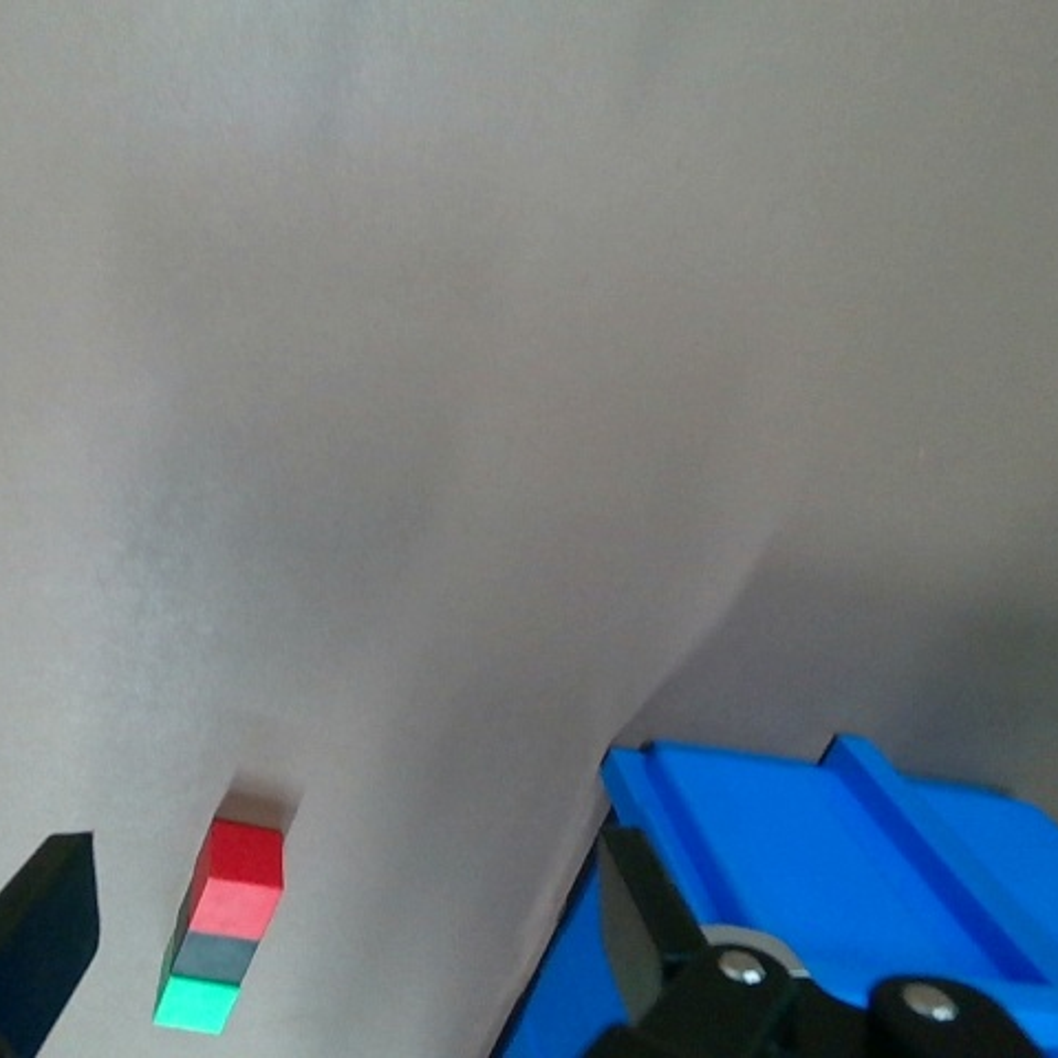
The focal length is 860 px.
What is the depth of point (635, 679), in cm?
39.7
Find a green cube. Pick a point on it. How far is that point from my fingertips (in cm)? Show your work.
Where the fingertips would meet: pixel (348, 843), depth ~ 16.4 cm
Green cube: pixel (195, 1003), depth ~ 40.9 cm
Ahead = object depth - fingertip depth = 40.9 - 16.4 = 24.5 cm
Right of the fingertips ~ -9.0 cm
Down from the fingertips ~ 16.8 cm
Total distance = sqrt(ahead**2 + right**2 + down**2) = sqrt(24.5**2 + (-9.0)**2 + 16.8**2) = 31.0 cm
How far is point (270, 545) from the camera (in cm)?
34.8
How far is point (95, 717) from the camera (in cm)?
37.6
